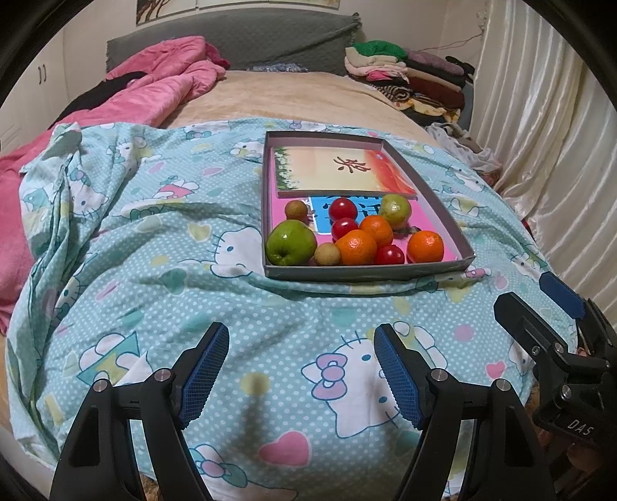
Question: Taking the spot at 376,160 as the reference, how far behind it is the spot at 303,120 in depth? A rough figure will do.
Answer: 137 millimeters.

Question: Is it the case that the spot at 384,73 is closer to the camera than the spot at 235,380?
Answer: No.

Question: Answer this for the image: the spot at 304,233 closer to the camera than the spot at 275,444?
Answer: No.

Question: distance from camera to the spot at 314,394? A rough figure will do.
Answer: 154 millimeters.

